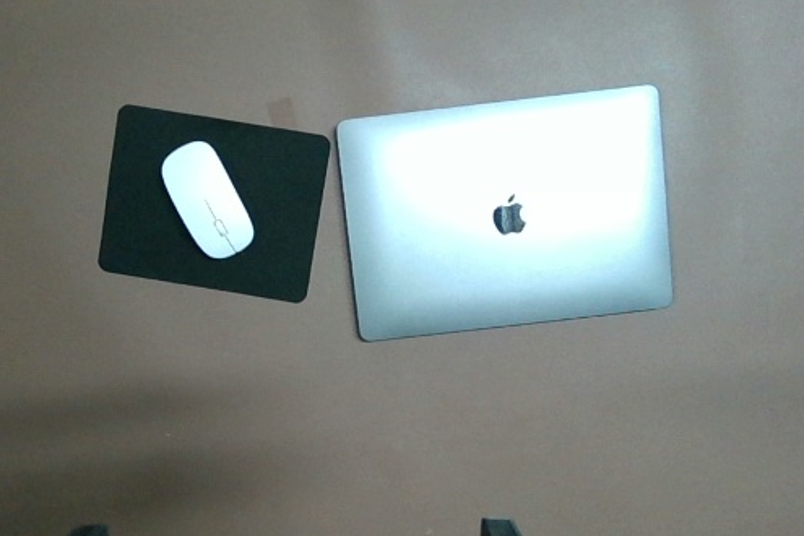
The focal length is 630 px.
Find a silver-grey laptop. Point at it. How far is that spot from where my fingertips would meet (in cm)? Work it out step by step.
Where the fingertips would meet: pixel (298, 535), depth ≈ 16.4 cm
Silver-grey laptop: pixel (507, 213), depth ≈ 59.6 cm
Ahead = object depth - fingertip depth = 59.6 - 16.4 = 43.2 cm
Right of the fingertips ≈ 17.1 cm
Down from the fingertips ≈ -14.2 cm
Distance = √(ahead² + right² + down²) = √(43.2² + 17.1² + (-14.2)²) = 48.6 cm
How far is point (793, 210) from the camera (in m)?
0.596
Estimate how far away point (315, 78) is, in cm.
59.5
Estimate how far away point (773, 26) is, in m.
0.582
